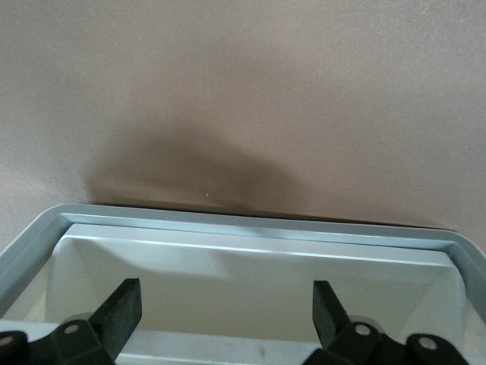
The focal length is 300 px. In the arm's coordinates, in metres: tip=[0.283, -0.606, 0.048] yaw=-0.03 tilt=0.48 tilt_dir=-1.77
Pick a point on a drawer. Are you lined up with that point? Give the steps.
Drawer: pixel (250, 258)
Going straight down, the gripper lands at: (232, 260)
Error right in the picture ≈ 0.011 m
Error up in the picture ≈ 0.001 m
Picture right, in the arm's axes = (cos(yaw), sin(yaw)) = (cos(-0.03), sin(-0.03)) = (1.000, -0.030)
Picture up, in the arm's axes = (-sin(yaw), cos(yaw)) = (0.030, 1.000)
Move = error right · picture right + error up · picture up = 0.011 · (1.000, -0.030) + 0.001 · (0.030, 1.000) = (0.011, 0.001) m
New position = tip + move = (0.283, -0.606) + (0.011, 0.001) = (0.294, -0.605) m
Length of the move = √(0.011² + 0.001²) = 0.011 m
Lined up (within 0.02 m)? 0.011 < 0.02, so yes
